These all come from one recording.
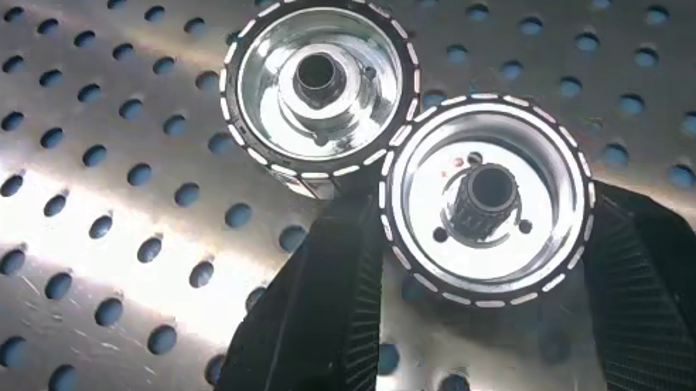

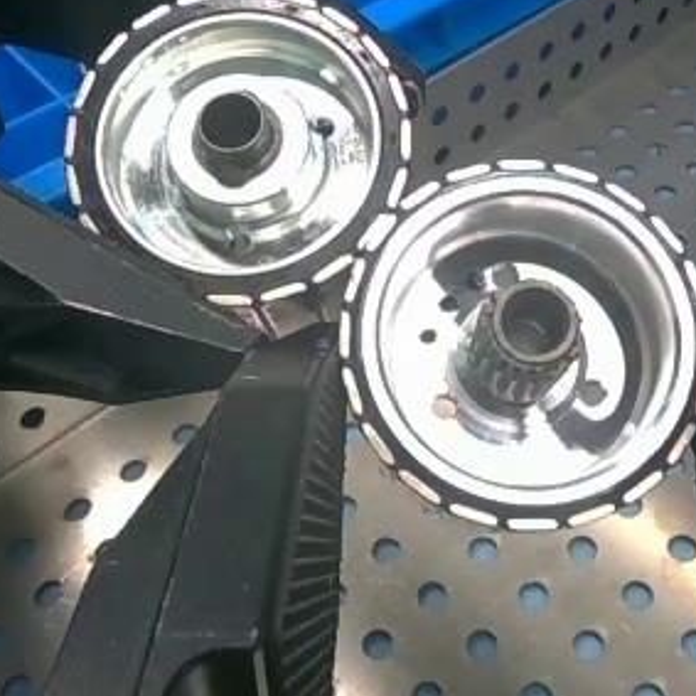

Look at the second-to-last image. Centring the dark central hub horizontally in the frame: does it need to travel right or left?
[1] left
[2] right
1
